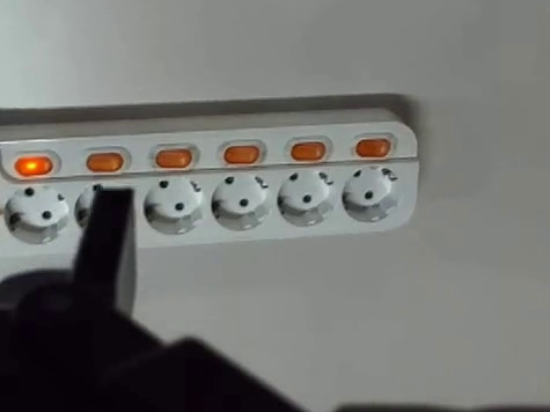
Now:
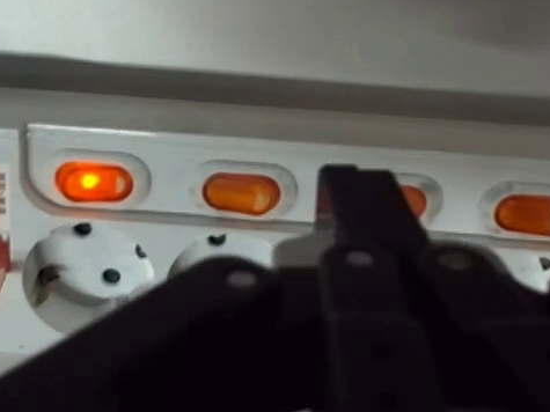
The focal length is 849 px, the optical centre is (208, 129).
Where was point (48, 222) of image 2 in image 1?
[13, 188]
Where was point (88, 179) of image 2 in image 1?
[31, 165]
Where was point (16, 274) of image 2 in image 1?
[1, 216]
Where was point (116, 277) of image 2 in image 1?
[49, 214]
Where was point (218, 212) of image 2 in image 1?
[95, 173]
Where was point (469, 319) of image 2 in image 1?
on the gripper
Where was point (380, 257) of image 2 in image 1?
on the gripper
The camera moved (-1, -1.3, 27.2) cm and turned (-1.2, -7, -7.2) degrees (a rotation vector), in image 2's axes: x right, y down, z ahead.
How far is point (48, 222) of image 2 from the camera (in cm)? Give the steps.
In image 1: (13, 188)
Lens distortion: small
Corrected for the turn = (13, 188) rotated by (1.2, 7, 7.2) degrees = (115, 151)
Disparity in y = 151 - 222 = -71 px
Pixels from centre = 151 - 129 = 22 px
Depth = (focal length × move down - pixels from centre × move ahead) / disparity = (849 × (-1.3) - 22 × 27.2) / (-71) = (-1103.7 - 598.4) / (-71) = -1702.1 / (-71) = 24.0 cm
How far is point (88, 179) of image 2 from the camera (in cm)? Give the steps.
In image 1: (31, 165)
Lens distortion: small
Corrected for the turn = (31, 165) rotated by (1.2, 7, 7.2) degrees = (135, 131)
Disparity in y = 131 - 179 = -48 px
Pixels from centre = 131 - 129 = 2 px
Depth = (focal length × move down - pixels from centre × move ahead) / disparity = (849 × (-1.3) - 2 × 27.2) / (-48) = (-1103.7 - 54.4) / (-48) = -1158.1 / (-48) = 24.1 cm
